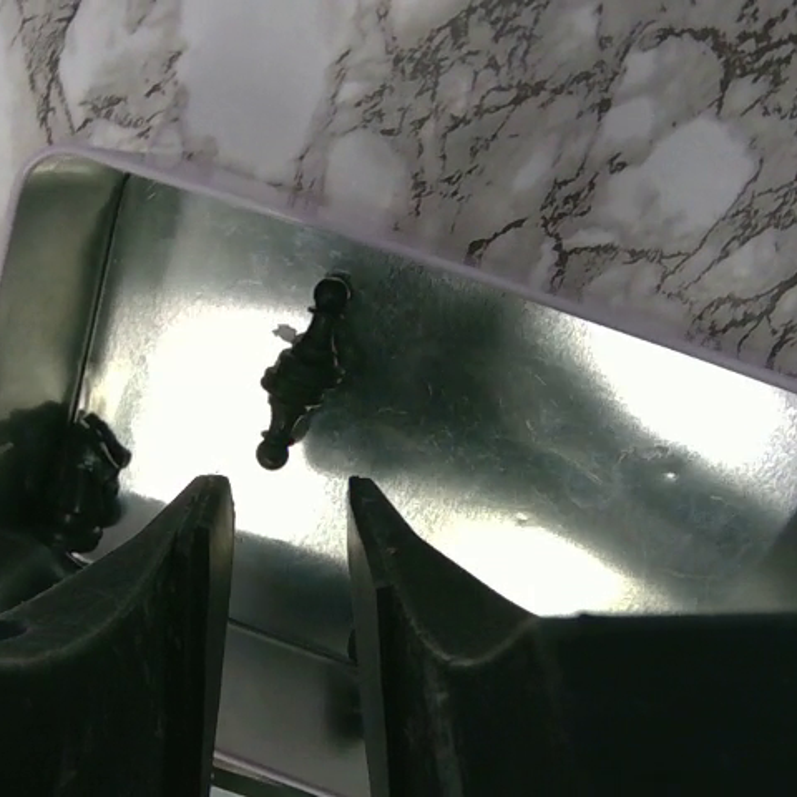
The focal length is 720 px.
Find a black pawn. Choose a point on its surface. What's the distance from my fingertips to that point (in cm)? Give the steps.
Where the fingertips would meet: pixel (287, 494), depth ≈ 14.9 cm
Black pawn: pixel (306, 374), depth ≈ 16.5 cm
Forward = object depth - fingertip depth = 16.5 - 14.9 = 1.6 cm
Right of the fingertips ≈ 0.4 cm
Down from the fingertips ≈ -2.5 cm
Total distance = sqrt(forward^2 + right^2 + down^2) = sqrt(1.6^2 + 0.4^2 + (-2.5)^2) = 3.0 cm
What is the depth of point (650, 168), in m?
0.15
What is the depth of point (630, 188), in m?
0.15
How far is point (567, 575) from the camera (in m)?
0.18
